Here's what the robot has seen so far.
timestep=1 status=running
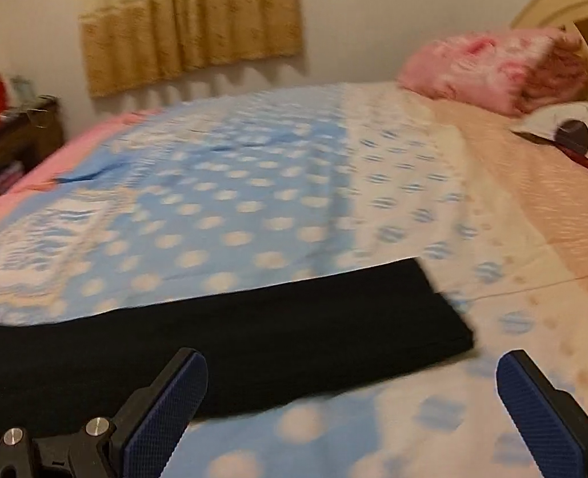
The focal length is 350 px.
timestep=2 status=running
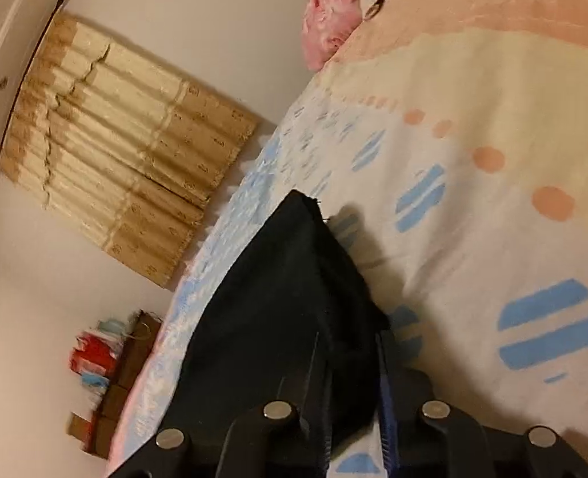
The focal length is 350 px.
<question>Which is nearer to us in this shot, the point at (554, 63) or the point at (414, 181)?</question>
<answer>point at (554, 63)</answer>
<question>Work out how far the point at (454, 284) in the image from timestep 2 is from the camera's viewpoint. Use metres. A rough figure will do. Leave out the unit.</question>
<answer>0.10</answer>
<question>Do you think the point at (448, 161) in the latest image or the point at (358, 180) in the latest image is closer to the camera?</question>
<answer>point at (448, 161) in the latest image</answer>
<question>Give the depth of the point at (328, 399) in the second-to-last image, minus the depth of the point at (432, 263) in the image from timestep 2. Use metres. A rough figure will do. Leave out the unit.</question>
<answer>0.11</answer>
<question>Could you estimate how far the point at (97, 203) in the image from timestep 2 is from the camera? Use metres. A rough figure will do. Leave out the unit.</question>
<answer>2.41</answer>
